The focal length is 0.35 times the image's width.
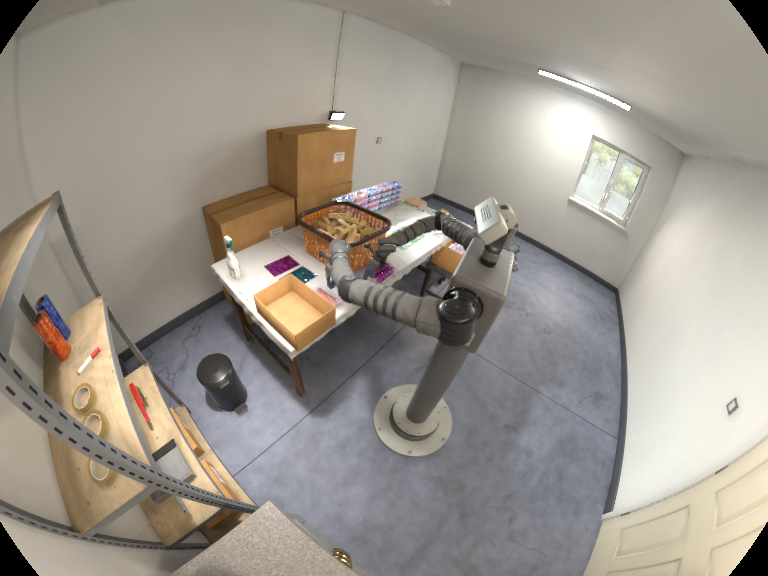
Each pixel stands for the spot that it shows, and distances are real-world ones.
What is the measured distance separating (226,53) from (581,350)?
4.129 metres

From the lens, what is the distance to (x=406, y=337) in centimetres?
225.5

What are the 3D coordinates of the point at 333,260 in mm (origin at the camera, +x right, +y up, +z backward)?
(-197, 107, -1040)

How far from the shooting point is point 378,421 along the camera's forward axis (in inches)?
63.50

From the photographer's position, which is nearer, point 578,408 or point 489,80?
point 578,408

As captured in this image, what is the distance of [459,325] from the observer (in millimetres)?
676

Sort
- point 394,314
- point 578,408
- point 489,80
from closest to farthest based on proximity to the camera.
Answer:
point 394,314 < point 578,408 < point 489,80

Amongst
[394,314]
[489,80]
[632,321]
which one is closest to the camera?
[394,314]

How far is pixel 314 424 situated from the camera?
1.574 m

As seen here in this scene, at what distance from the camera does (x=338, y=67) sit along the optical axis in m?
1.901

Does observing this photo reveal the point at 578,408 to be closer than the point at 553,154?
Yes

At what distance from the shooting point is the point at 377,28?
1865mm

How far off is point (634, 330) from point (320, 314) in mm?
3494

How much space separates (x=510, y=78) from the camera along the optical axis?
292.3 cm

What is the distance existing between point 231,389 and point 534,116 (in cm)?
479.3

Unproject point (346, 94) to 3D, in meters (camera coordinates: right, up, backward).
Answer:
(-0.368, 1.898, -2.171)

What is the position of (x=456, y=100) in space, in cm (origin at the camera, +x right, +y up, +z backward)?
(120.3, 311.2, -363.9)

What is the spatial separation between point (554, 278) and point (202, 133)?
4308mm

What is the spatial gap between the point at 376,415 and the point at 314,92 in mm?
2635

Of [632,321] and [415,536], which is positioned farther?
[632,321]

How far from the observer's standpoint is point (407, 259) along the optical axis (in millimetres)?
1796

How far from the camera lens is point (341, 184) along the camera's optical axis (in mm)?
2187

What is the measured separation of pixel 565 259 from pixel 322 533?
4.685m
